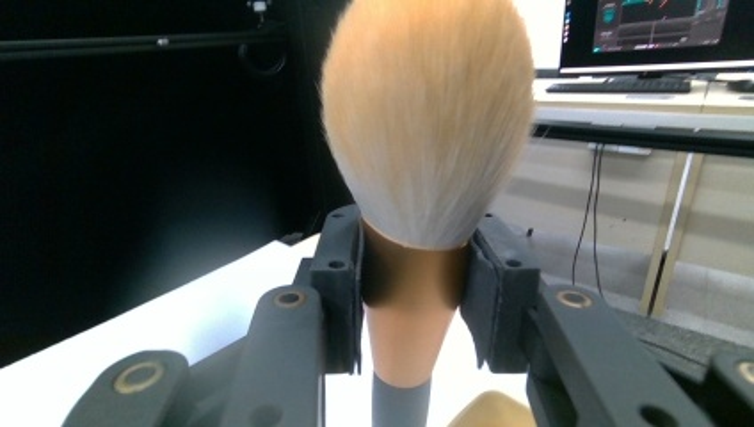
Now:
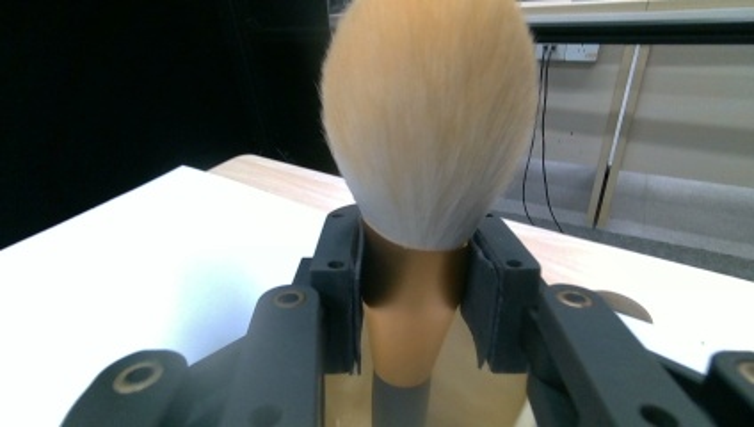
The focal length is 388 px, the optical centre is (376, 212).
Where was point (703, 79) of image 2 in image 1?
out of view
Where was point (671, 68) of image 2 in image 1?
[729, 166]
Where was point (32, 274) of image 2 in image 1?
[166, 334]
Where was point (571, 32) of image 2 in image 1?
[625, 136]
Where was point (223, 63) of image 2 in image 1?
[296, 132]
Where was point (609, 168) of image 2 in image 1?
[664, 255]
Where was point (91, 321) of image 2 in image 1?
hidden
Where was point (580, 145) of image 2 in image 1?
[633, 231]
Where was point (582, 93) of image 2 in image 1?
[635, 182]
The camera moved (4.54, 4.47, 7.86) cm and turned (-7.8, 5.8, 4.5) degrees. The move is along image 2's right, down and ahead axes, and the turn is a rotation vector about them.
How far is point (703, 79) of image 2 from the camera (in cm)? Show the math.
Match in image 1: out of view, so can't triangulate
Depth ≈ 101.8 cm
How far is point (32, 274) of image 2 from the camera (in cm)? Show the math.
Match in image 1: (166, 334)
Lens distortion: small
With the camera's turn undone = (166, 334) rotated by (7.8, -5.8, -4.5) degrees = (130, 301)
Shift in x = 130 - 32 = 98 px
Pixels from centre = 130 - 376 = -246 px
Depth = (focal length × move right - pixels from centre × move ahead) / shift = (388 × 4.54 - (-246) × 7.86) / 98 = (1761.52 - (-1933.56)) / 98 = 3695.08 / 98 = 37.7 cm
